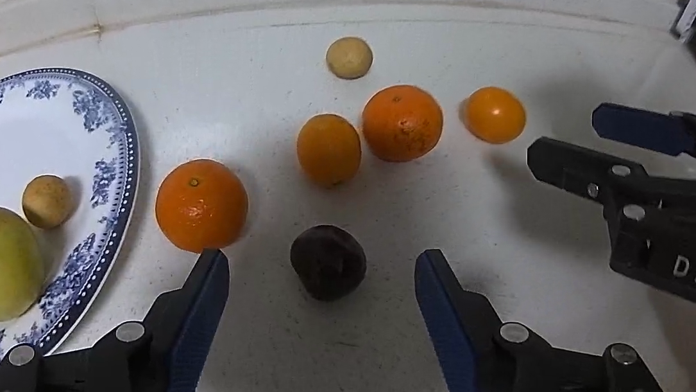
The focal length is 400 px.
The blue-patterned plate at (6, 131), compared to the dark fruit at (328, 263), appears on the left side in the image.
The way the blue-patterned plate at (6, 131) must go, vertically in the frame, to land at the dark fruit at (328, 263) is down.
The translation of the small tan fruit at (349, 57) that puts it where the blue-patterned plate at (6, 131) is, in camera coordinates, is 8.7 inches to the left, 1.7 inches down and 1.4 inches back.
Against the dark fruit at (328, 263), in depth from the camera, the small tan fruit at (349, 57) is farther.
